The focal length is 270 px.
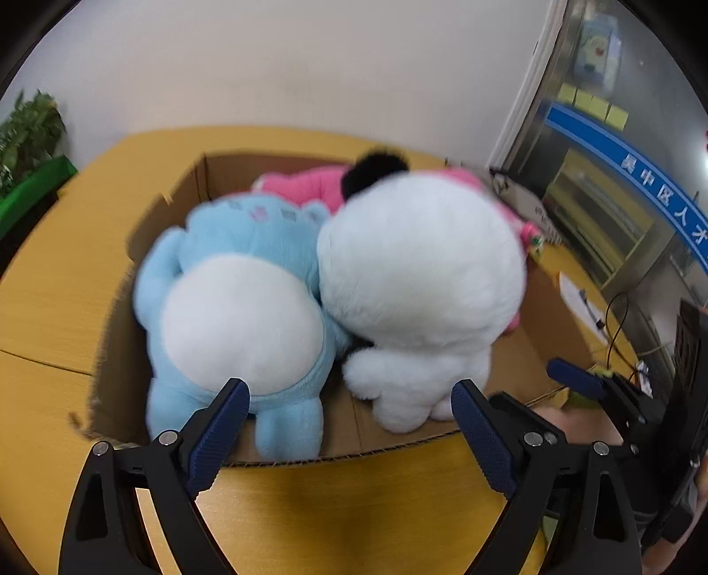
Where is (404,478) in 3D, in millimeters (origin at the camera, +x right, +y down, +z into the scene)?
(42, 140, 184)

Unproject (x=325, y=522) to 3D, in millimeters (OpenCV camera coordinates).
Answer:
(-18, 158, 149)

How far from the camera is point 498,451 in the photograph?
0.218ft

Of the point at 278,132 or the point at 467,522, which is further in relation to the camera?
the point at 278,132

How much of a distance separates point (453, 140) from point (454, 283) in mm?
925

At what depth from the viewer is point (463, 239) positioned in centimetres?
13.8

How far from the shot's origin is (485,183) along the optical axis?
65.6 cm

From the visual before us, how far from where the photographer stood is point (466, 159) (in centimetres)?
86.0

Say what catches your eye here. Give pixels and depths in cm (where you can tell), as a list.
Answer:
- glass door [619,168]
- green planter [37,185]
- open cardboard box [336,452]
- white belly [238,309]: 13.8 cm
- pink plush [309,182]: 30.3 cm
- yellow wooden table [354,509]: 16.0 cm

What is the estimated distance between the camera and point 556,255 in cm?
58.2

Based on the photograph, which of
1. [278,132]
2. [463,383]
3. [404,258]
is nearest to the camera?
[463,383]

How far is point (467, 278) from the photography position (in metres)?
0.137

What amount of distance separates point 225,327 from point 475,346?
5.84 inches

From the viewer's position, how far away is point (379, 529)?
0.498ft

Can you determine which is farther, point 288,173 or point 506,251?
point 288,173

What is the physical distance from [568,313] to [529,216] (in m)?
0.473

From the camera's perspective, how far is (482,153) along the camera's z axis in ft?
2.764

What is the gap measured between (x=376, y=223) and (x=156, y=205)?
191 millimetres
